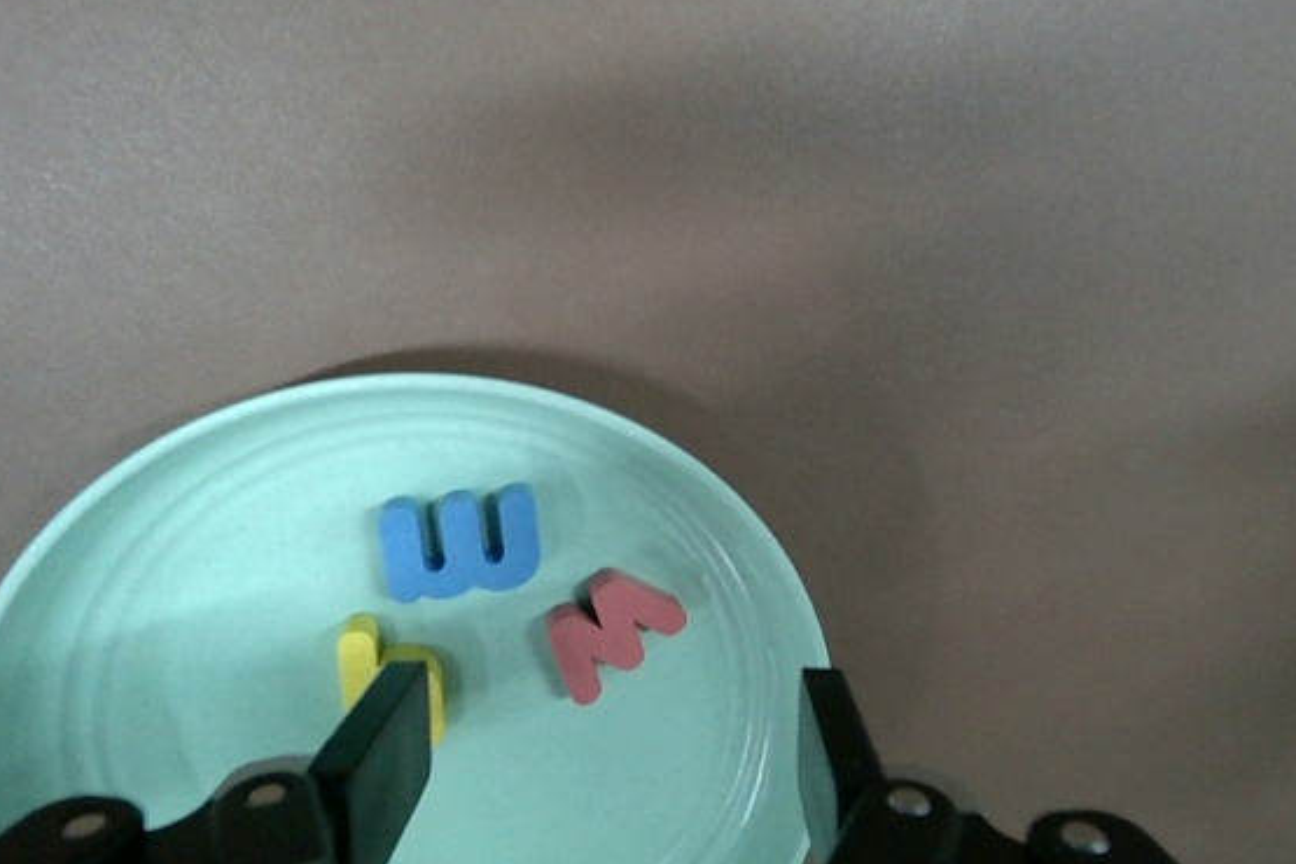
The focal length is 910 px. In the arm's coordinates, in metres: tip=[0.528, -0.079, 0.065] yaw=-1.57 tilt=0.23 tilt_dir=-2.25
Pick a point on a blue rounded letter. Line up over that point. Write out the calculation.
Blue rounded letter: at (461, 542)
Where the gripper would land: (581, 576)
Gap right in the picture: about -0.029 m
Gap up in the picture: about 0.015 m
Picture right, in the arm's axes = (cos(yaw), sin(yaw)) = (cos(-1.57), sin(-1.57)) = (0.001, -1.000)
Picture up, in the arm's axes = (-sin(yaw), cos(yaw)) = (1.000, 0.001)
Move = gap right * picture right + gap up * picture up = -0.029 * (0.001, -1.000) + 0.015 * (1.000, 0.001) = (0.015, 0.029) m
Target = tip + move = (0.528, -0.079) + (0.015, 0.029) = (0.543, -0.050) m
Length of the move = sqrt(0.015^2 + 0.029^2) = 0.033 m
Lined up already (within 0.02 m)? 0.033 >= 0.02, so no
